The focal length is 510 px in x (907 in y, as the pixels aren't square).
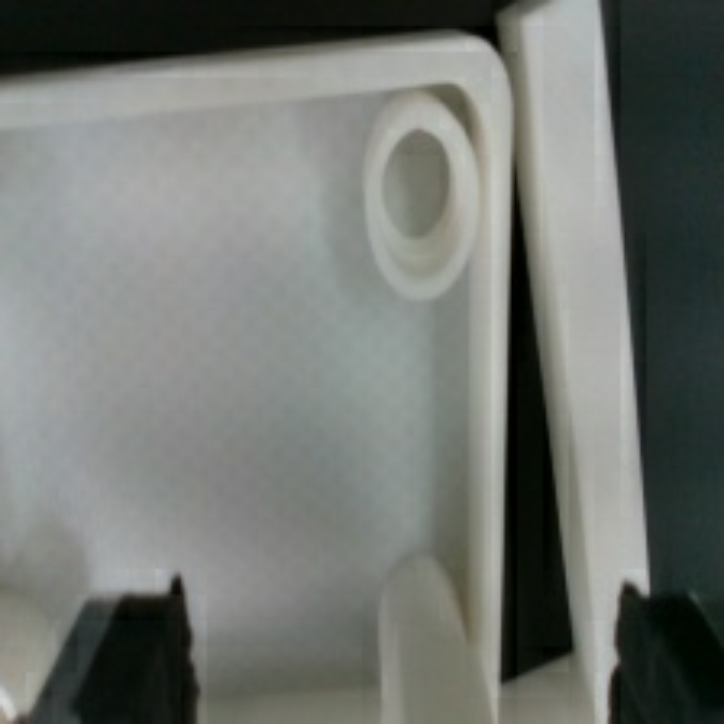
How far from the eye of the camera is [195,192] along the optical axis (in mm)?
171

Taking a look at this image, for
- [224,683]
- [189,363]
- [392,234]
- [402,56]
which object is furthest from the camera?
[224,683]

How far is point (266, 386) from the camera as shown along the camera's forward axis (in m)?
0.187

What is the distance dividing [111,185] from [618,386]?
17.0 centimetres

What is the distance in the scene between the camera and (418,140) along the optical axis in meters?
0.167

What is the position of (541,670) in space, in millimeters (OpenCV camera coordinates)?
(73, 75, 216)

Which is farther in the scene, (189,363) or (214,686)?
(214,686)

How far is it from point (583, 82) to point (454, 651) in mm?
109

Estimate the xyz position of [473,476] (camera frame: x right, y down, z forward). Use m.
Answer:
(0.041, 0.026, 0.195)

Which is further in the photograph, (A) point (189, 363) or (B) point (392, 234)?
(A) point (189, 363)

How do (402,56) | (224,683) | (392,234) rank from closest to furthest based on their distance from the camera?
1. (402,56)
2. (392,234)
3. (224,683)

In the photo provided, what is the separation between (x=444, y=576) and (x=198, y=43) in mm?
140

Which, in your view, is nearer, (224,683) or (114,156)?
(114,156)

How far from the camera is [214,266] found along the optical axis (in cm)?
17.7

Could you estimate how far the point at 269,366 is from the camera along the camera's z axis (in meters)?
0.185

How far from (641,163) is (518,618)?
0.109 metres

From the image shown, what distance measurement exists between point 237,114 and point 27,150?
0.226 feet

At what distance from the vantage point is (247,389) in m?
0.187

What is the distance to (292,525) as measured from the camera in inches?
7.83

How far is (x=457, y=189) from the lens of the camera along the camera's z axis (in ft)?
0.493

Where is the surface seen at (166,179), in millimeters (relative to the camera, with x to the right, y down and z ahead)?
(-67, -33, 170)

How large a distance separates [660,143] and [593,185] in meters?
0.043

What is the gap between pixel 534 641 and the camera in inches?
8.44
